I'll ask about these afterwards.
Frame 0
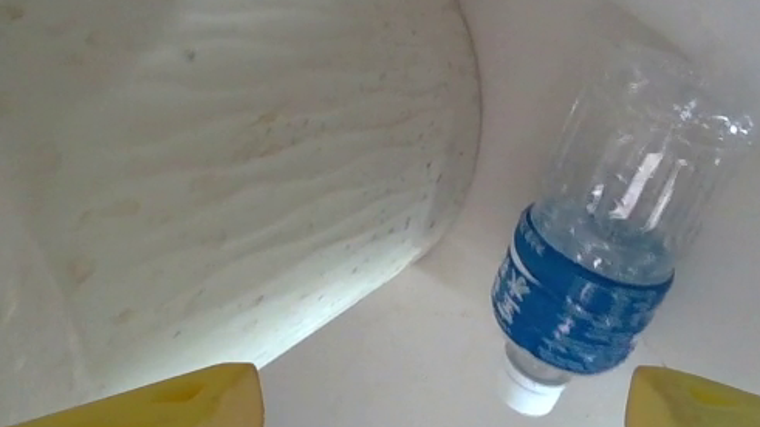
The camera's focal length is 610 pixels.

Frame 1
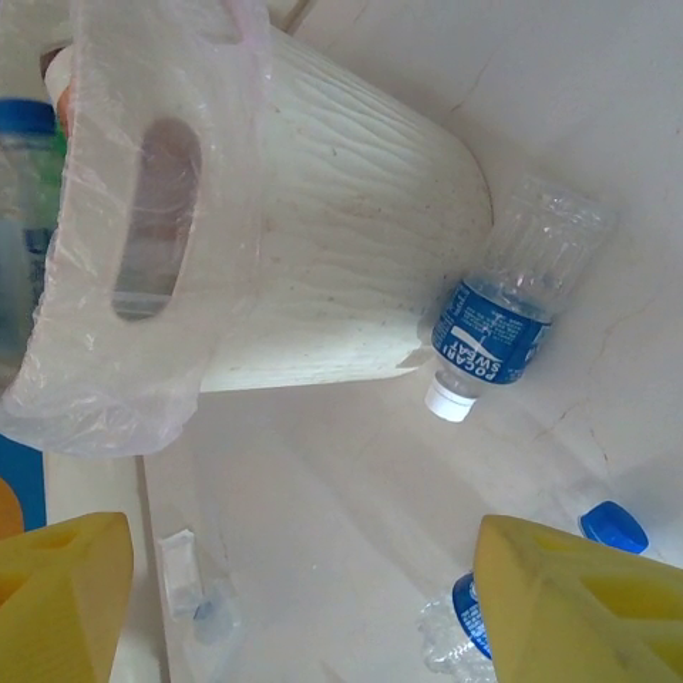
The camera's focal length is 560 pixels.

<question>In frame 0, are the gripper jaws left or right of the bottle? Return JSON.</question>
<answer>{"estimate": "left"}</answer>
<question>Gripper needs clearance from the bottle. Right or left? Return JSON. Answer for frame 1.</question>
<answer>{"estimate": "left"}</answer>
